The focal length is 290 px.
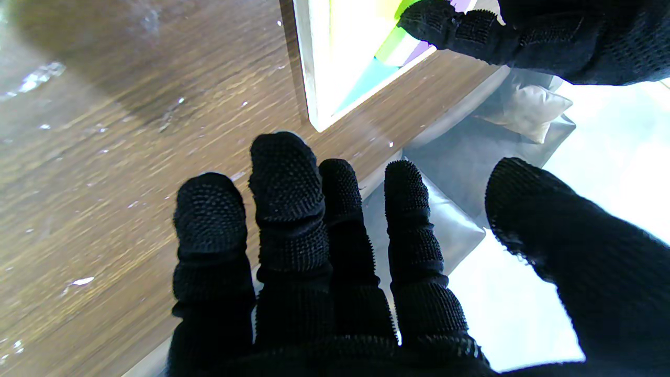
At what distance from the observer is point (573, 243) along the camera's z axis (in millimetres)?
59

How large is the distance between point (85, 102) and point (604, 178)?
0.833 metres

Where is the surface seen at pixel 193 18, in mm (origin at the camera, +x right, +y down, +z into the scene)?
(-50, -57, 96)

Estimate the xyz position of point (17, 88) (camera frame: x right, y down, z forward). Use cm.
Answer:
(-8.9, -2.7, 7.6)

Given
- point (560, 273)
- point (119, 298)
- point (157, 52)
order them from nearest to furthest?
point (560, 273), point (157, 52), point (119, 298)

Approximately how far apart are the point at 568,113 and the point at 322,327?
2.693 ft

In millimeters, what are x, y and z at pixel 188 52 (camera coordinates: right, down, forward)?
(-56, -49, 104)

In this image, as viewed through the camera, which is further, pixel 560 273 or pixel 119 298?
pixel 119 298

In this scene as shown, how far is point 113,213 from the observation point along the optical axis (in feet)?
0.451

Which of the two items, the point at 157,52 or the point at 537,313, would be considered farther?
the point at 537,313

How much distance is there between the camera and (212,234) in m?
0.074

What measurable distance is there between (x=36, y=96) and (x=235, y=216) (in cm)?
6.8

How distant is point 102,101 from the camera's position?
3.75 inches

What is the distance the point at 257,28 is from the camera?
117 millimetres

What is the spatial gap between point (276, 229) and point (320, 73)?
10.9cm

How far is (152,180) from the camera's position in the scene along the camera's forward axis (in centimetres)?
13.9

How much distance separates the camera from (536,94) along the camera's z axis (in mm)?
647

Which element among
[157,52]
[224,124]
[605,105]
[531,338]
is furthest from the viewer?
[605,105]

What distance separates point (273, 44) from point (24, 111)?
8.8 cm

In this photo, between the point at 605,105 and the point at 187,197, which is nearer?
the point at 187,197

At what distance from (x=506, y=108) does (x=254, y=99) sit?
2.099 feet

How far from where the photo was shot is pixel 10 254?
4.45 inches

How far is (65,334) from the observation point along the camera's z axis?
0.187 m
